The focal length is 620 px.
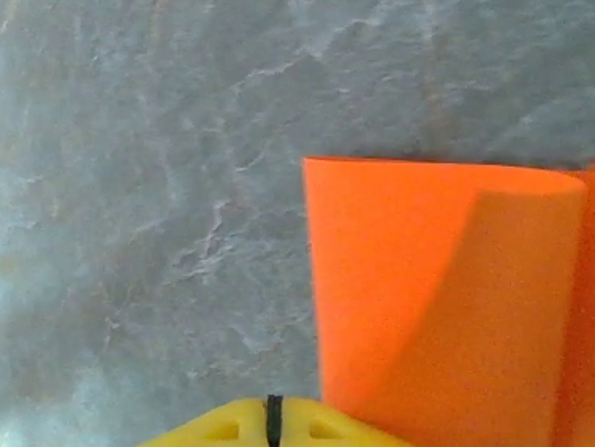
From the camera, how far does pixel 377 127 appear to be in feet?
0.407

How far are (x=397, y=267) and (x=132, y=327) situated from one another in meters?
0.149

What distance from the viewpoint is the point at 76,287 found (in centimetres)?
27.8

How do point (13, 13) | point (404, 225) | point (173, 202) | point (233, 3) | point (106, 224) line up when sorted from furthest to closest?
point (13, 13), point (106, 224), point (173, 202), point (233, 3), point (404, 225)

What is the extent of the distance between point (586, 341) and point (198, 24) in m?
0.124

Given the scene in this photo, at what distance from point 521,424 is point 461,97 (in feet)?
0.181

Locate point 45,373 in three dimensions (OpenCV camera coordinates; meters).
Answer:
(-0.139, 0.082, 0.339)

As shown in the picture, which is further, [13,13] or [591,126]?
[13,13]

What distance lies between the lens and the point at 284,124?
146 mm

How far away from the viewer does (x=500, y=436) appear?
0.339 feet

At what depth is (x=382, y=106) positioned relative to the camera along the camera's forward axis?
0.122 m

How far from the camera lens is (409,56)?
11.5 cm

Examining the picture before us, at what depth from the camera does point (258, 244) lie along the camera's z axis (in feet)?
0.532

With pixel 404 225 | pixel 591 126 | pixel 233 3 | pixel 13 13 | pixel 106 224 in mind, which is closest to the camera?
pixel 591 126

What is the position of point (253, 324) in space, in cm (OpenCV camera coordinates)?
(-1.2, 2.7, 17.0)

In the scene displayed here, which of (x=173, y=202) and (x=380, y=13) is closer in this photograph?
(x=380, y=13)

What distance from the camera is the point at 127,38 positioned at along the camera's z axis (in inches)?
7.92

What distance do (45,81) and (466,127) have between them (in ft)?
0.720

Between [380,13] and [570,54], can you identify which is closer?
[570,54]

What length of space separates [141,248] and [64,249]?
8.5 centimetres

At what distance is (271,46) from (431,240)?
0.213ft

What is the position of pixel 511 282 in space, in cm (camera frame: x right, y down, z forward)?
(3.4, 0.9, 9.9)

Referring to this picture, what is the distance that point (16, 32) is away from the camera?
0.291 m
